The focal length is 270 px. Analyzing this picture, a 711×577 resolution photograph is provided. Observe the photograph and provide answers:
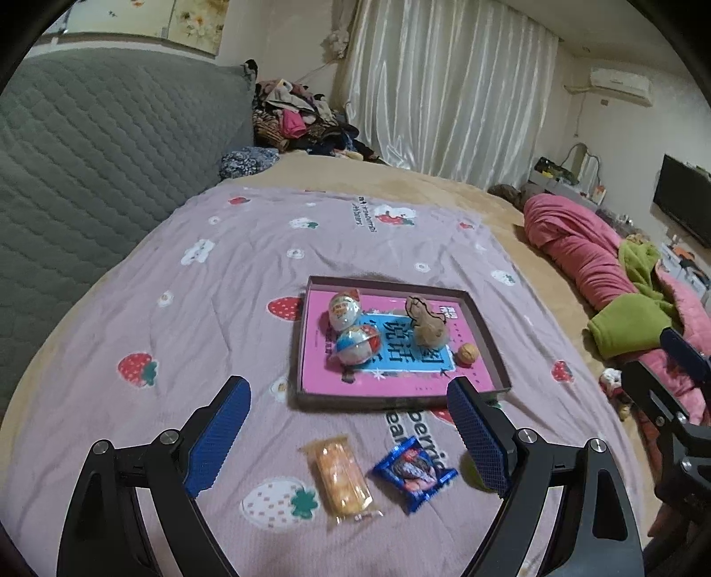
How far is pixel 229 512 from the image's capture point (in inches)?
7.58

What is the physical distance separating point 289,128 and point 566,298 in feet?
5.450

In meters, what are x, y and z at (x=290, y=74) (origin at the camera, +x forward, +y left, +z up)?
(1.816, 0.560, 2.107)

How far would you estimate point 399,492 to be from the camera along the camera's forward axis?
243 millimetres

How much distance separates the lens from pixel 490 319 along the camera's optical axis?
49.5 centimetres

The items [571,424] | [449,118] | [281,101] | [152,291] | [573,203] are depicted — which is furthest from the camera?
[449,118]

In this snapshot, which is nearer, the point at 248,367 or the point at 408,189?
the point at 248,367

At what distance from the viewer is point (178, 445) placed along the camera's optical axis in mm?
64

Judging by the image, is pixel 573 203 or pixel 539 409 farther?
pixel 573 203

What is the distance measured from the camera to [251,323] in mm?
402

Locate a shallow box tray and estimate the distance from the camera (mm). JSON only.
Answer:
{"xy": [489, 337], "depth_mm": 425}

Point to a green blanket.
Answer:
(630, 323)

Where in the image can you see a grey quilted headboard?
[89, 155]

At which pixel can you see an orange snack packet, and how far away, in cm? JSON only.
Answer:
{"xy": [342, 477], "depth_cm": 23.2}

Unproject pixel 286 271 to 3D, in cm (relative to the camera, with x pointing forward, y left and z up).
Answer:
(50.9, 12.2, 6.2)

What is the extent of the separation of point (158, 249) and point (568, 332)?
0.974 meters

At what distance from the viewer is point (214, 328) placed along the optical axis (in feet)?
1.236

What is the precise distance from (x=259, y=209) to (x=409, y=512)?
0.741 metres

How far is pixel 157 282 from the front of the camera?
0.418 metres

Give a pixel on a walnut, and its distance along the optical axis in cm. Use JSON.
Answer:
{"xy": [468, 353], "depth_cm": 39.0}

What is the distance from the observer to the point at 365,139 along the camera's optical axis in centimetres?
217.1

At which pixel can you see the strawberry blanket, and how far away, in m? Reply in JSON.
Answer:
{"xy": [177, 310], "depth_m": 0.384}

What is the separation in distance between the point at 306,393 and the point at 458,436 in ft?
0.665
